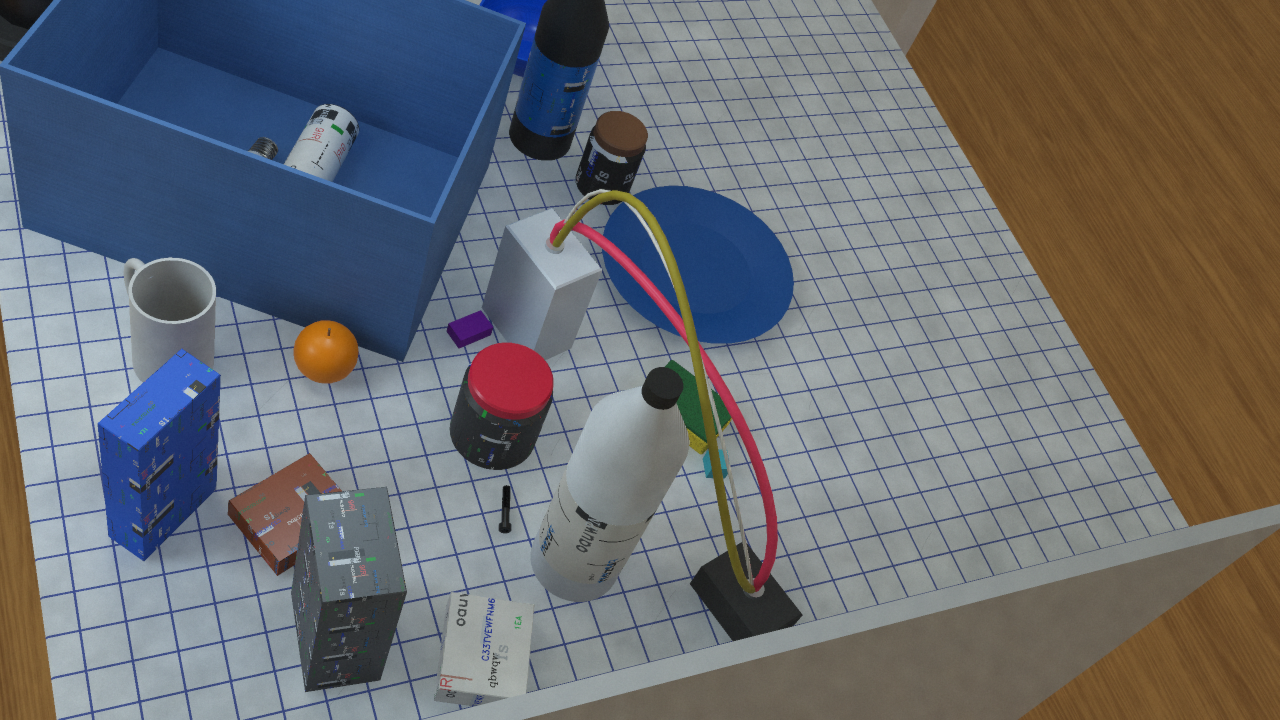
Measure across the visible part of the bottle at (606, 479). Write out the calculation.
Physical size ≈ 8.4 cm
Opposite edges: (569, 460), (658, 505)
Apparent size = √((658 − 569)² + (505 − 460)²) = 100 px
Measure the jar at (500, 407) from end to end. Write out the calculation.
Physical size ≈ 12.7 cm
Opposite edges: (481, 466), (522, 345)
Apparent size = √((522 − 481)² + (466 − 345)²) = 128 px
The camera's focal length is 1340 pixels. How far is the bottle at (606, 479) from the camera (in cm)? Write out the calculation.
Distance = focal length × physical size / apparent size = 1340 × 8.4 / 100 = 112.6 cm
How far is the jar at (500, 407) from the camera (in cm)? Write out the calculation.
Distance = focal length × physical size / apparent size = 1340 × 12.7 / 128 = 133.0 cm
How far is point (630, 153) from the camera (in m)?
1.505
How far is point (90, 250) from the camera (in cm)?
134.9
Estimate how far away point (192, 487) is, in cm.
118.2
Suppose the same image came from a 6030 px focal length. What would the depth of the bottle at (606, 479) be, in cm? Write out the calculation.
Distance = focal length × physical size / apparent size = 6030 × 8.4 / 100 = 506.5 cm
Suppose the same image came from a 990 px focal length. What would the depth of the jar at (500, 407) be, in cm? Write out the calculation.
Distance = focal length × physical size / apparent size = 990 × 12.7 / 128 = 98.2 cm
